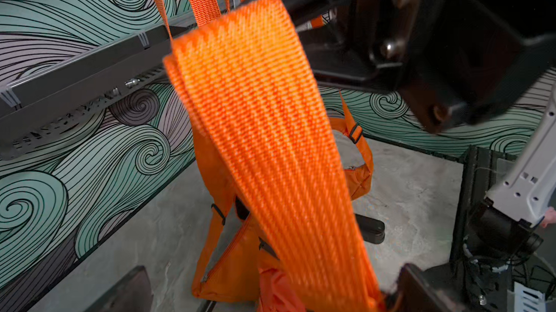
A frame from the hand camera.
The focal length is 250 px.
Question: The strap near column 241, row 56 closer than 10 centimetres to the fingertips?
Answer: yes

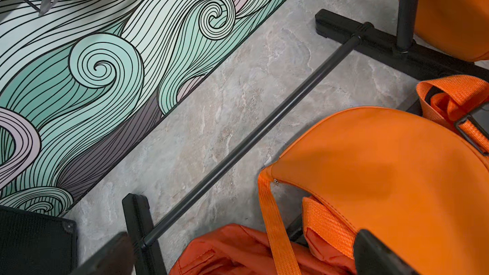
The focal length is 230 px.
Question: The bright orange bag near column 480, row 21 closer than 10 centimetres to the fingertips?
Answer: no

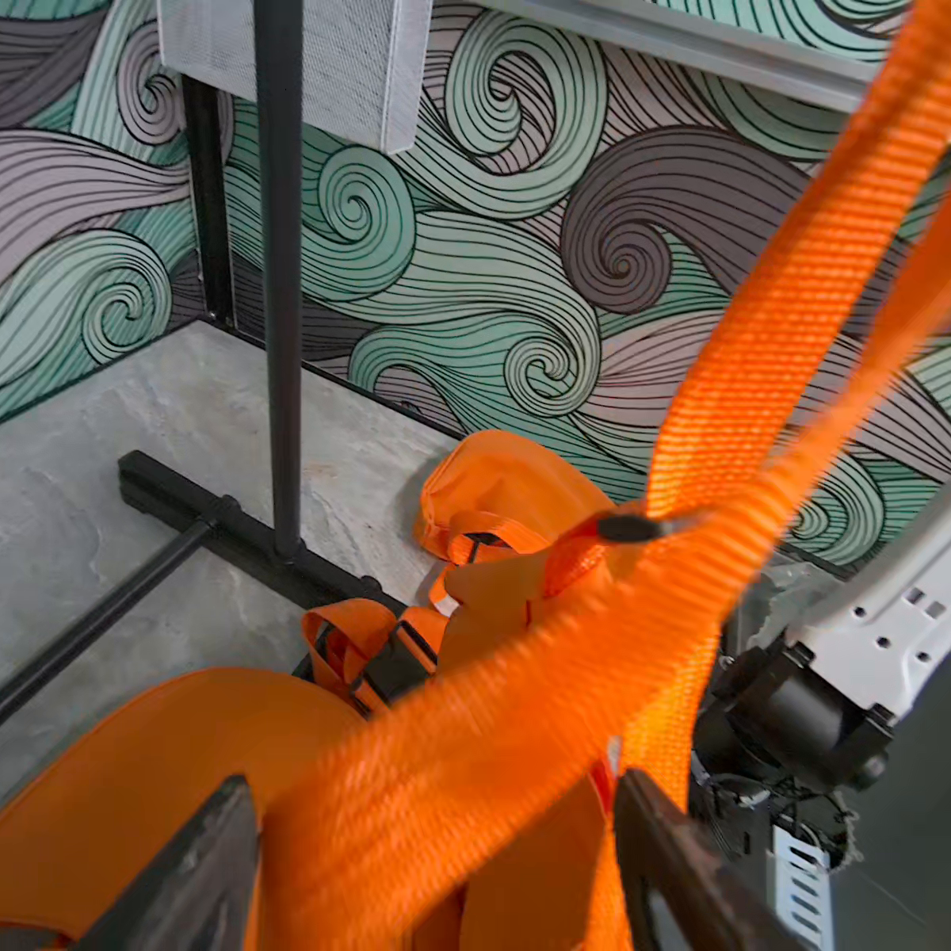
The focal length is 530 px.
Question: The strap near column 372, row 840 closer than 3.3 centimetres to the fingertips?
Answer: yes

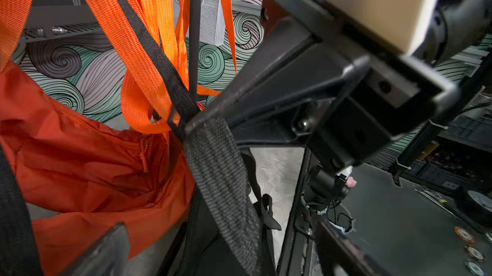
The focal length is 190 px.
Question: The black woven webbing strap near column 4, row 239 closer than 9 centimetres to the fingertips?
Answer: no

